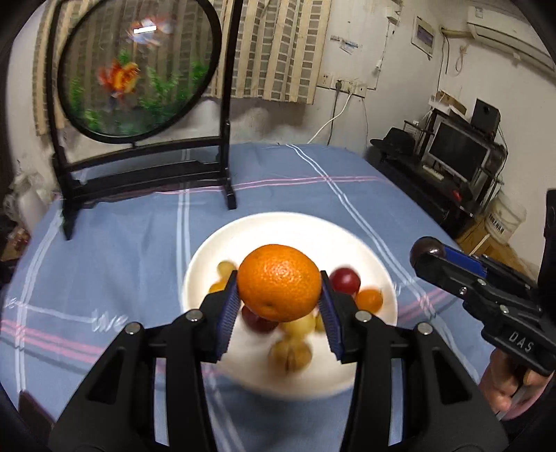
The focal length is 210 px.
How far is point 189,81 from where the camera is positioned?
270mm

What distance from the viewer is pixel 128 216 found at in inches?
12.16

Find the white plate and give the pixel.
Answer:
[295, 229]

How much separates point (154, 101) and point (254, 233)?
0.28m

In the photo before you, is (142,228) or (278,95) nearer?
(142,228)

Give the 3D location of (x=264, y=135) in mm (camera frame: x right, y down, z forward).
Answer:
(-70, -439, 1036)

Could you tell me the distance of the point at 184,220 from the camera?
33.2cm

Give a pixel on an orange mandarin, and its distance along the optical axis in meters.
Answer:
(280, 282), 0.093 meters

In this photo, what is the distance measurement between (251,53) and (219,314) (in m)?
0.97

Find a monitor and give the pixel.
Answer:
[459, 150]

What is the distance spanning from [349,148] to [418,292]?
1.14m

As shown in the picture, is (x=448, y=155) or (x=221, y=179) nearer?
(x=221, y=179)

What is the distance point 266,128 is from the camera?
3.334ft

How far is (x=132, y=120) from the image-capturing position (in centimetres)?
26.8

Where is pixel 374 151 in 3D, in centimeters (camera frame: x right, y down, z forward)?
(64.2, -46.2, 127.9)

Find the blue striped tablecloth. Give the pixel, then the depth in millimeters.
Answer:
(114, 250), 251 millimeters

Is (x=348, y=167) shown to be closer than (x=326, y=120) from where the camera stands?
Yes

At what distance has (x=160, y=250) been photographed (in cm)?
27.2

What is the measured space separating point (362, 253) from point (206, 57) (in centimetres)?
39.1

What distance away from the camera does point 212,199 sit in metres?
0.39

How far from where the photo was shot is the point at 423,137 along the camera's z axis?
3.975 feet
